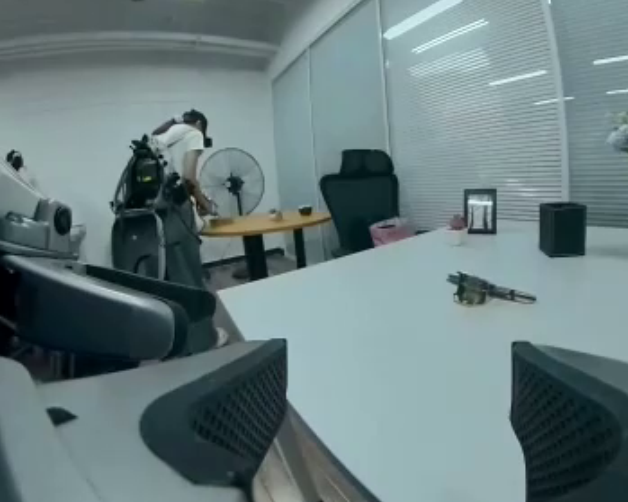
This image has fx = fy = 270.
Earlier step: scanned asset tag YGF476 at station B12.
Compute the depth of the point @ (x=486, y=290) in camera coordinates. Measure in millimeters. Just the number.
361
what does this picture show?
It shows a gripper's view over a white table with a few items on it, while a person with a backpack rig works at another table in the background.
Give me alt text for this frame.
Wide-angle gripper view of a white table in an office, with a person working at a wooden-topped table behind it.
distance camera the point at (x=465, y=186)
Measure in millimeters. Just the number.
1230
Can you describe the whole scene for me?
An office-like room with a white table in the foreground holding a small dark object, a framed item and a black square holder. Behind it, a person wearing a backpack-style rig and something dark over the face leans over a wooden-topped table, near a large fan and a black office chair. Glass partitions with blinds run along the right, and dark gripper jaws show at the bottom.
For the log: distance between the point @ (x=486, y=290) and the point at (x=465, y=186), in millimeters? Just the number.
1086
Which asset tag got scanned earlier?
The asset tag scanned was YGF476.
